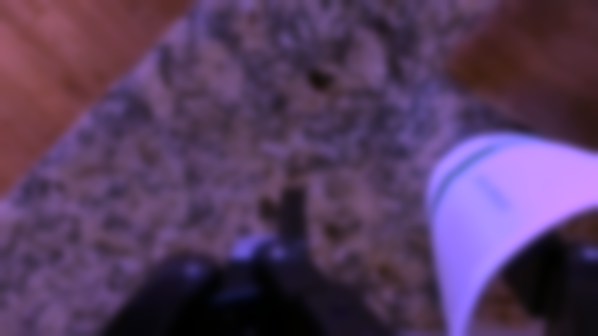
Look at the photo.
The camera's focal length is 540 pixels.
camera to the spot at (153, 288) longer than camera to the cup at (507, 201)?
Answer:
No.
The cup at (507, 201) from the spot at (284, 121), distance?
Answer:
10.1 cm.
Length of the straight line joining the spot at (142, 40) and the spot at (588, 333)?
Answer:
108.9 cm.
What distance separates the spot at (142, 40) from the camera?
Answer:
107.7 cm.
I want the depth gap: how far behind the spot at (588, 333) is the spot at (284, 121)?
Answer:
13.7 cm.
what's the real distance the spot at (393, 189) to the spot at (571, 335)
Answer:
14.5 cm.
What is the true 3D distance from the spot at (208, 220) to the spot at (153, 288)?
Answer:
13.4 cm.
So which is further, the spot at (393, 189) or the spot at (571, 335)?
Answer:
The spot at (393, 189).
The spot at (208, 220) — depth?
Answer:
24.2 cm.
